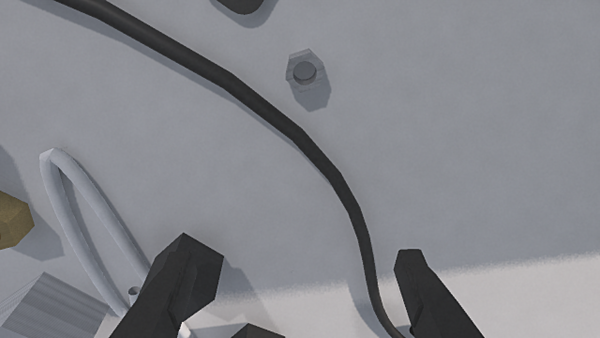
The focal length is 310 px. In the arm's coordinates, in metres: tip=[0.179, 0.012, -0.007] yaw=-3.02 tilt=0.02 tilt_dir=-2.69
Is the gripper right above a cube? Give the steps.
Cube: at (205, 269)
Going straight down, the gripper lands at: (294, 219)
Error right in the image ≈ -0.046 m
Error up in the image ≈ -0.021 m
Image right, in the arm's axes = (cos(yaw), sin(yaw)) = (cos(-3.02), sin(-3.02)) = (-0.993, -0.121)
Image up, in the arm's axes = (-sin(yaw), cos(yaw)) = (0.121, -0.993)
Move = error right × image right + error up × image up = -0.046 × (-0.993, -0.121) + (-0.021) × (0.121, -0.993) = (0.043, 0.026) m
New position = tip + move = (0.179, 0.012) + (0.043, 0.026) = (0.222, 0.038) m
Length of the move = √(0.043² + 0.026²) = 0.050 m
Lined up (within 0.02 m)? 0.050 ≥ 0.02, so no
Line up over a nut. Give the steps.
Nut: at (307, 82)
Going straight down, the gripper lands at: (294, 219)
Error right in the image ≈ 0.005 m
Error up in the image ≈ 0.073 m
Image right, in the arm's axes = (cos(yaw), sin(yaw)) = (cos(-3.02), sin(-3.02)) = (-0.993, -0.121)
Image up, in the arm's axes = (-sin(yaw), cos(yaw)) = (0.121, -0.993)
Move = error right × image right + error up × image up = 0.005 × (-0.993, -0.121) + 0.073 × (0.121, -0.993) = (0.004, -0.073) m
New position = tip + move = (0.179, 0.012) + (0.004, -0.073) = (0.183, -0.061) m
Length of the move = √(0.004² + (-0.073)²) = 0.073 m
Lined up to begin with (within 0.02 m)? 0.073 ≥ 0.02, so no
